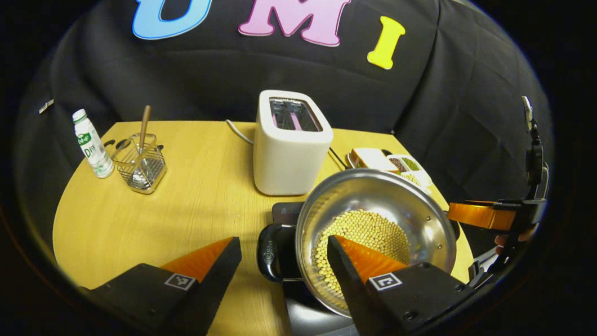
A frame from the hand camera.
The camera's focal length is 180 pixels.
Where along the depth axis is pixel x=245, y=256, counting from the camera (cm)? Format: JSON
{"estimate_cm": 25.9}
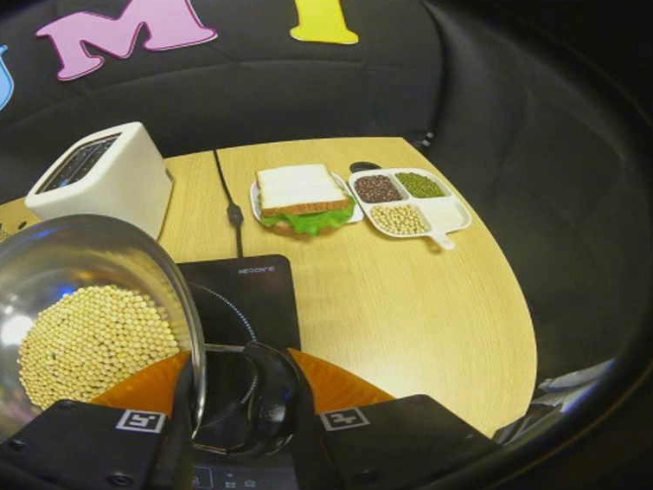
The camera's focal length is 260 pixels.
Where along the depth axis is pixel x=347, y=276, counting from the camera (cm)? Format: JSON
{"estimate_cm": 28.6}
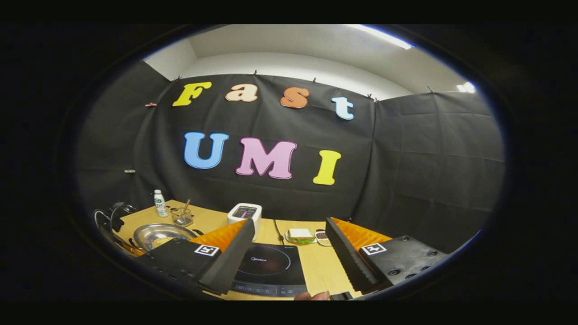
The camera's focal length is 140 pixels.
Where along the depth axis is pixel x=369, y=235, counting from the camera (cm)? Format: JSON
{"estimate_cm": 8.7}
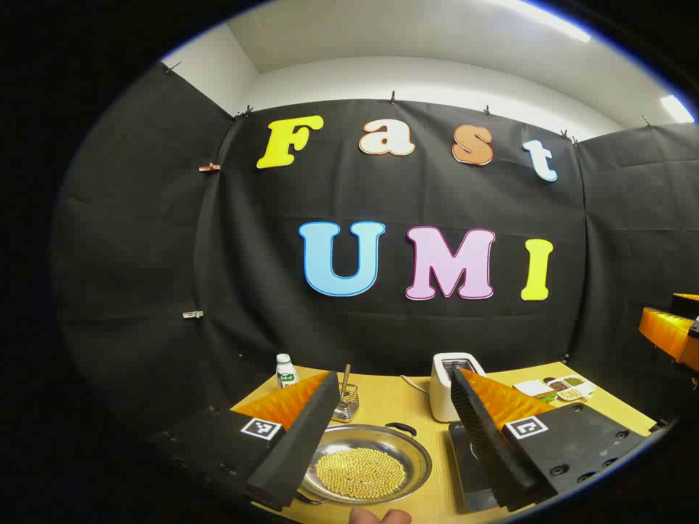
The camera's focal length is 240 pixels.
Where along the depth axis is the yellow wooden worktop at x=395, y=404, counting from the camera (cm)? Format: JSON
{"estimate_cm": 58.8}
